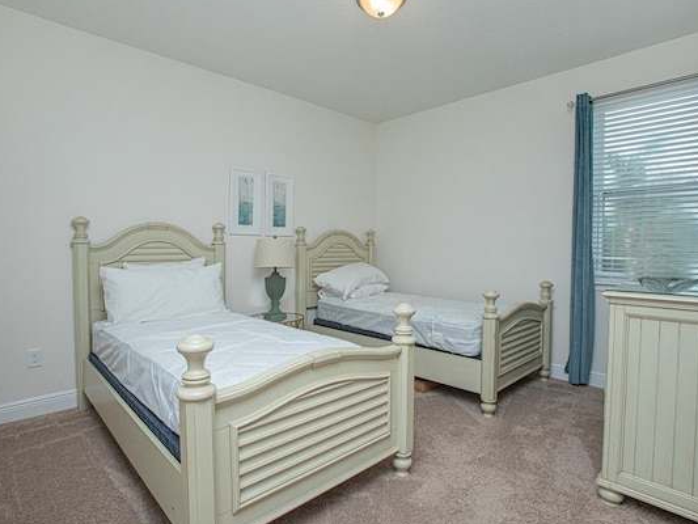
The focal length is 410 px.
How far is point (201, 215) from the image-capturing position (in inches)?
127

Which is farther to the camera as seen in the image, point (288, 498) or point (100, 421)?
point (100, 421)

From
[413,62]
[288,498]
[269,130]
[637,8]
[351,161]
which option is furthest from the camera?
[351,161]

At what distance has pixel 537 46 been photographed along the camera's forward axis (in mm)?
2864

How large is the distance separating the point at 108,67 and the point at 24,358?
198 cm

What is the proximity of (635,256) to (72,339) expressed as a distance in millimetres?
3936

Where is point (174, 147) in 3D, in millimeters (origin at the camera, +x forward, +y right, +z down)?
(3050, -1323, -868)

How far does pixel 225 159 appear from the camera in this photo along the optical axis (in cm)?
336

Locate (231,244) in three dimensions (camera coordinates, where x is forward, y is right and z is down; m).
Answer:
(3.42, -1.00, -0.15)

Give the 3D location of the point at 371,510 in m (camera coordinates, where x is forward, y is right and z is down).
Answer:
(1.69, 0.09, 1.03)

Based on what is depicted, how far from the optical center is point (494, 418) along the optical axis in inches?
103

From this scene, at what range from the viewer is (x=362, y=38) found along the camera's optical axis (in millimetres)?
2726

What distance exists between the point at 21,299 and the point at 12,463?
3.14 ft

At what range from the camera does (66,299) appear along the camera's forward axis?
2.59 meters

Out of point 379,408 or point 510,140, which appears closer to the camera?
point 379,408

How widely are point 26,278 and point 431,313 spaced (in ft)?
8.82

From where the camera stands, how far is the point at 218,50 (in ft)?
9.49

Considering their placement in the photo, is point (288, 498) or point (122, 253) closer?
point (288, 498)

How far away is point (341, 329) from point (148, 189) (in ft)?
6.22

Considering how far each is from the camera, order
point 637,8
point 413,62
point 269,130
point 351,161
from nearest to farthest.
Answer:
point 637,8, point 413,62, point 269,130, point 351,161

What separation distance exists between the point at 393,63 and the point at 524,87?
3.95 feet

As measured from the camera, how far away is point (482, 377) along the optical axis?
2.67 m

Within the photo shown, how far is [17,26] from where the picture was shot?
2384mm
